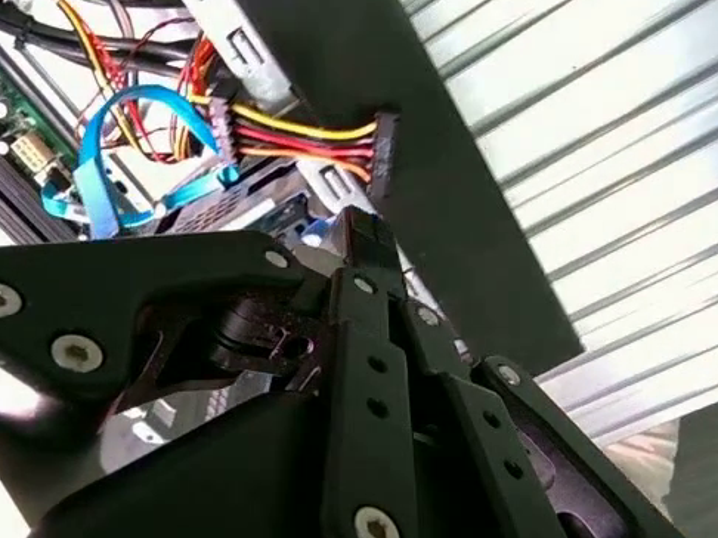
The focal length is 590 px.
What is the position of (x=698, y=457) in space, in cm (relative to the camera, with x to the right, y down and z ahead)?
(80.3, 44.8, 141.9)

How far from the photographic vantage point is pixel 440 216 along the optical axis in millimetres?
188

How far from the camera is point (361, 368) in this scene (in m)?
0.090

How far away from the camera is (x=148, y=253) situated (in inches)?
3.70

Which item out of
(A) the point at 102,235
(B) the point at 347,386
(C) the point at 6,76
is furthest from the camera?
(C) the point at 6,76

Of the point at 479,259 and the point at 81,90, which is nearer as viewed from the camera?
the point at 479,259

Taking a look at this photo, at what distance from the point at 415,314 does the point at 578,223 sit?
0.297 metres

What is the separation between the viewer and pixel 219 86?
0.538ft

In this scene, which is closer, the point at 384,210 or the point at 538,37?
the point at 384,210

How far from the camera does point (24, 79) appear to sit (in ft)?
1.029

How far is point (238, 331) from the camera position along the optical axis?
0.109 m

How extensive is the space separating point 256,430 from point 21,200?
32.0cm

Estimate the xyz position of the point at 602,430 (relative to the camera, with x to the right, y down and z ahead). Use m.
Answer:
(0.196, 0.131, 0.481)

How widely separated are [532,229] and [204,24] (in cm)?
28.3

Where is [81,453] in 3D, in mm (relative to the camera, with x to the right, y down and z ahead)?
(-35, 23, 70)

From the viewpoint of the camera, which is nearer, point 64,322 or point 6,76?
point 64,322

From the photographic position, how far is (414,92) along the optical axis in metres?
0.168

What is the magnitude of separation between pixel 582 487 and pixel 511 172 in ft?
0.949

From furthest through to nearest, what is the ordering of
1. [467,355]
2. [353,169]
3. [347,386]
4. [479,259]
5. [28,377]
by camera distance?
1. [467,355]
2. [479,259]
3. [353,169]
4. [347,386]
5. [28,377]

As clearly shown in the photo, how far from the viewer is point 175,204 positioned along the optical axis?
0.283 meters

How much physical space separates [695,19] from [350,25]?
0.264 meters

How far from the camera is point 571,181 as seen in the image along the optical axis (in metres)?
0.377

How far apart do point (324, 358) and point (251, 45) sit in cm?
10.5
